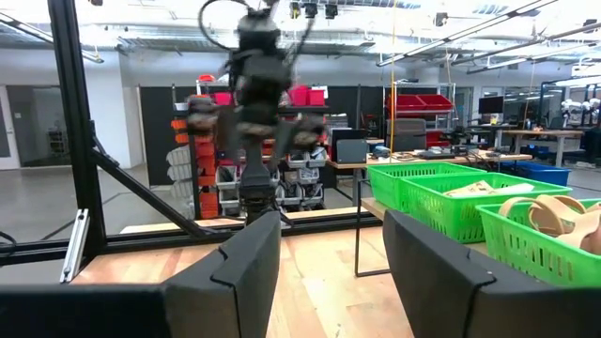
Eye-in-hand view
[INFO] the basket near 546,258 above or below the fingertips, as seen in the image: below
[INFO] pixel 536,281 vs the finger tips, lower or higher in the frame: lower
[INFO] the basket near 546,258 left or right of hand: right
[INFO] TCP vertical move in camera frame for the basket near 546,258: down
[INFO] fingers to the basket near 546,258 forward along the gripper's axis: 8.3 centimetres
